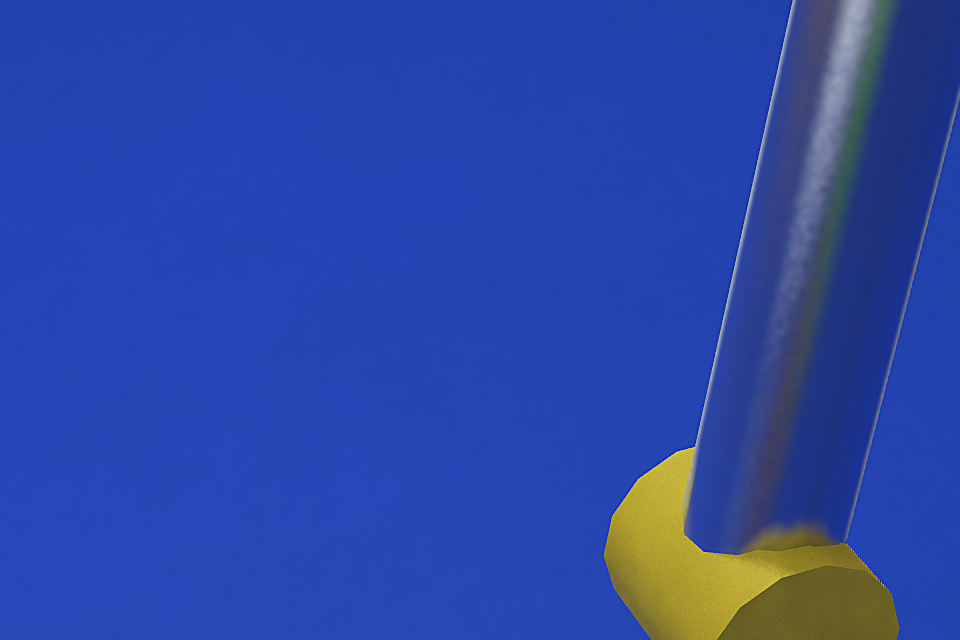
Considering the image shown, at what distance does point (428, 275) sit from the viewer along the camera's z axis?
108.3cm

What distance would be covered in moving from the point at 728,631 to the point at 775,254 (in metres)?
0.098

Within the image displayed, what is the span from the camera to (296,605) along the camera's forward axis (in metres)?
0.893

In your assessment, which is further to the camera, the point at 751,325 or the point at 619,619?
the point at 619,619

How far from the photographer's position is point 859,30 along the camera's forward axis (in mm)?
582

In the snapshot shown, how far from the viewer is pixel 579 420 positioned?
3.222 ft

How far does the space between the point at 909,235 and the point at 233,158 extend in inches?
24.31

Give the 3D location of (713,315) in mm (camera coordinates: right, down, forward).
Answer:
(97, -2, 1042)

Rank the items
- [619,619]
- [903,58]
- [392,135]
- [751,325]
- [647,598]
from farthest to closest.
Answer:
[392,135]
[619,619]
[647,598]
[751,325]
[903,58]

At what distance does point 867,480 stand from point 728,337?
318 millimetres

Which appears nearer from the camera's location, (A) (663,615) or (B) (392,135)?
(A) (663,615)

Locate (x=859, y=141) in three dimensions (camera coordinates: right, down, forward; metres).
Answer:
(0.090, -0.042, 0.594)

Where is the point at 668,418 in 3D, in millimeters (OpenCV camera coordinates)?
(74, 38, 980)

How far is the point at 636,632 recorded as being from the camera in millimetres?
869

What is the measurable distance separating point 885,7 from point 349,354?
0.485 m

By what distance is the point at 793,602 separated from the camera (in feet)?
2.103

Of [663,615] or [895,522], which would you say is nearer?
[663,615]

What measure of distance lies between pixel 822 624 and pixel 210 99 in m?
0.658

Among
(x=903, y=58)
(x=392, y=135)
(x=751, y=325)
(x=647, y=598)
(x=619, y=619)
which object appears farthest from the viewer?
(x=392, y=135)

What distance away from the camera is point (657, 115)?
1.198m

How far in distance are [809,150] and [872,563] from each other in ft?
1.073

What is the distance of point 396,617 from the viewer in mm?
884

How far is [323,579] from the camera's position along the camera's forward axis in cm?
90.5
